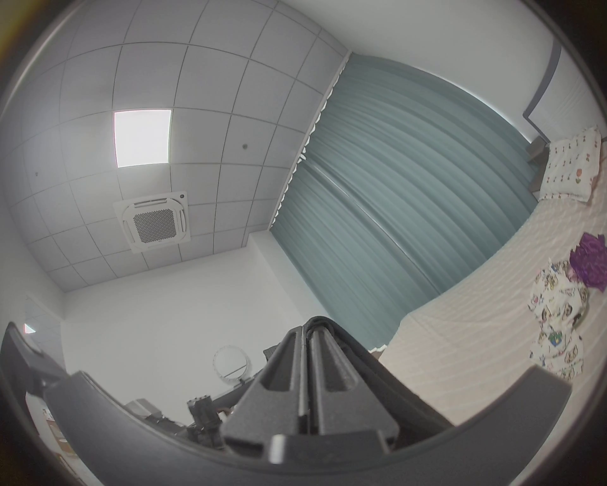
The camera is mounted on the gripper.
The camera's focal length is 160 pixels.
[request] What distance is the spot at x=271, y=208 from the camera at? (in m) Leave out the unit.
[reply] 2.99
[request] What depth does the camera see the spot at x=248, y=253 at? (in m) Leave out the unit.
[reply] 3.22
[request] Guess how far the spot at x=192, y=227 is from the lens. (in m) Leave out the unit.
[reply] 2.18
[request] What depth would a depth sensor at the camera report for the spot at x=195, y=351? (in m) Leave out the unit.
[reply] 1.76
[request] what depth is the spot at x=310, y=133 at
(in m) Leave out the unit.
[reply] 2.15
